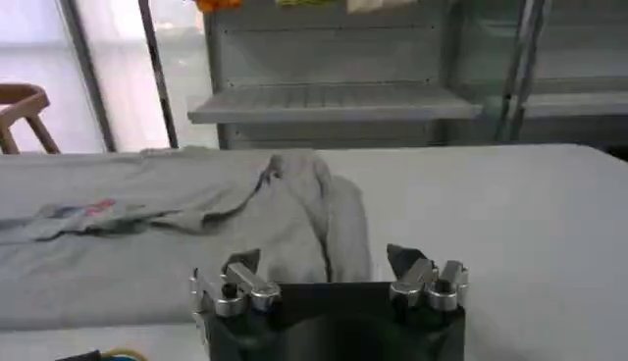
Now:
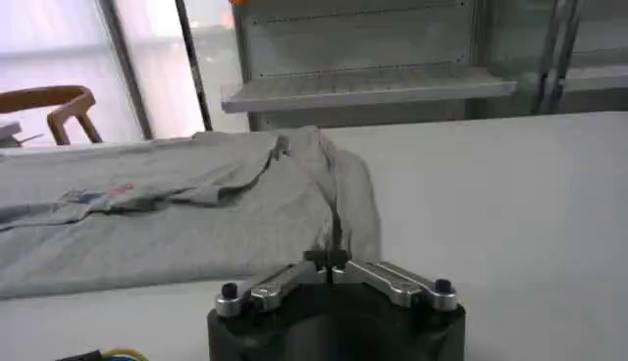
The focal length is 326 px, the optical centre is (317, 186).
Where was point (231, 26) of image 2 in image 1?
[202, 33]
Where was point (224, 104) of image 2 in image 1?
[191, 114]
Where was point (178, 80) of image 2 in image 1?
[143, 85]
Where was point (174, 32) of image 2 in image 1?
[139, 36]
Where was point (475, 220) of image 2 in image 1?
[447, 261]
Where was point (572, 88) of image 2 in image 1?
[532, 114]
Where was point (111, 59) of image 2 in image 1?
[70, 58]
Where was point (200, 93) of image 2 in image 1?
[164, 99]
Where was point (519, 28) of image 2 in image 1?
[485, 54]
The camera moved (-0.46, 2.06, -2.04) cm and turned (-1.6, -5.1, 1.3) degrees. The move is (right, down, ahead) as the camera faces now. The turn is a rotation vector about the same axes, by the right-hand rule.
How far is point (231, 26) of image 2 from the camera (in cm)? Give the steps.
Match in image 1: (202, 33)
Lens distortion: small
With the camera's turn undone = (202, 33) rotated by (1.6, 5.1, -1.3) degrees = (229, 28)
Disparity in x = 229 − 231 = -2 px, too small to triangulate
Depth ≈ 120.5 cm
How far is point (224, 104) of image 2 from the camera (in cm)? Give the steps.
Match in image 1: (191, 114)
Lens distortion: small
With the camera's turn undone = (191, 114) rotated by (1.6, 5.1, -1.3) degrees = (221, 109)
Disparity in y = 109 − 104 = 5 px, too small to triangulate
Depth ≈ 102.8 cm
